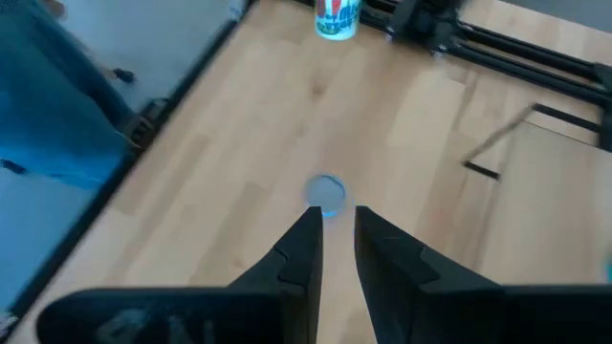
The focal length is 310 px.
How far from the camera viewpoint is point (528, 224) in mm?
345

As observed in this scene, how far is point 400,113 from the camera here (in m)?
0.574

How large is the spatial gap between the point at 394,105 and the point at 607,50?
1.526ft

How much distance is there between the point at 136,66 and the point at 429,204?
5.654 feet

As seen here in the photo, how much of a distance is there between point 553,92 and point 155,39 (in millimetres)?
1849

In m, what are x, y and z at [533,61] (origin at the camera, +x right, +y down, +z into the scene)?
(0.457, -0.217, 0.609)

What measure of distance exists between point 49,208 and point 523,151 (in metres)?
1.757

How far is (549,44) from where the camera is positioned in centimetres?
62.9

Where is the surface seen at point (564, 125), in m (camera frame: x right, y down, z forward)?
(0.477, -0.082, 0.558)

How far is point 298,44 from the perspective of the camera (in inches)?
25.11

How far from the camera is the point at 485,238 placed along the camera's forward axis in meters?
0.345

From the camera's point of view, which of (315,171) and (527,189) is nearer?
(527,189)

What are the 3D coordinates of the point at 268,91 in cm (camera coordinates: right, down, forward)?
(-7.0, -15.3, 59.5)

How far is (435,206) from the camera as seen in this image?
1.663 feet

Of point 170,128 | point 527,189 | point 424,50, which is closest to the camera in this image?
point 527,189

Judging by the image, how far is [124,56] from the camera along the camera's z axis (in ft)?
5.540

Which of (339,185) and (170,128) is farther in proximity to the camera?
(170,128)

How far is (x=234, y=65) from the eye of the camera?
0.618 m

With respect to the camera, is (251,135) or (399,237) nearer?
(399,237)

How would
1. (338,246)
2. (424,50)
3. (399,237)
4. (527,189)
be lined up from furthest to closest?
1. (424,50)
2. (338,246)
3. (527,189)
4. (399,237)

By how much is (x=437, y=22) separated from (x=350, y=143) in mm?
299

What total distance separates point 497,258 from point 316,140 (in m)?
0.326

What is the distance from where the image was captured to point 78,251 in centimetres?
48.4
